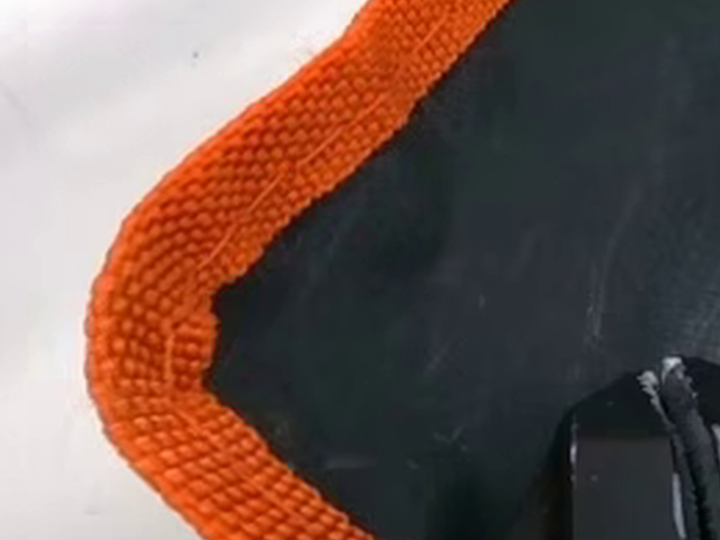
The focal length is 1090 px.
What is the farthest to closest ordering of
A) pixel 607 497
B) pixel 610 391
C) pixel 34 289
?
pixel 34 289 → pixel 610 391 → pixel 607 497

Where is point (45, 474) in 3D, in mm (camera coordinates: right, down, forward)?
(-32, 21, 117)

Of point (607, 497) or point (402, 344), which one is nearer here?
point (607, 497)

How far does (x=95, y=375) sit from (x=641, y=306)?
0.05m

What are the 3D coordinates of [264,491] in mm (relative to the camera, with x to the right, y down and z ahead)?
(-8, 18, 90)

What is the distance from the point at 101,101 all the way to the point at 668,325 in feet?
0.29

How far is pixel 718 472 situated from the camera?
0.231 ft

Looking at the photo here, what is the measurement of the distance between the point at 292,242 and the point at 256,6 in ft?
0.19

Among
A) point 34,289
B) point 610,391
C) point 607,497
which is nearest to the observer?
point 607,497

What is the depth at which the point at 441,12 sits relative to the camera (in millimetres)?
124

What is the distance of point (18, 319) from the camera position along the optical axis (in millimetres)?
133

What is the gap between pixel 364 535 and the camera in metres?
0.09

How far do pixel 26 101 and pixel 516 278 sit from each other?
0.279 feet

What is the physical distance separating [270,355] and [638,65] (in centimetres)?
5.2

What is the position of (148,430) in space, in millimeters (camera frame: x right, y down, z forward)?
(-17, 13, 92)

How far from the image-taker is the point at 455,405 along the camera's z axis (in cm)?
10.2

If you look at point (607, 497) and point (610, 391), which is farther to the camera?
point (610, 391)

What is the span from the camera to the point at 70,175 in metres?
0.15

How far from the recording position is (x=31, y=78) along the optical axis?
0.17m

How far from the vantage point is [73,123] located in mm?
155

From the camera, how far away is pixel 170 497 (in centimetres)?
9.1
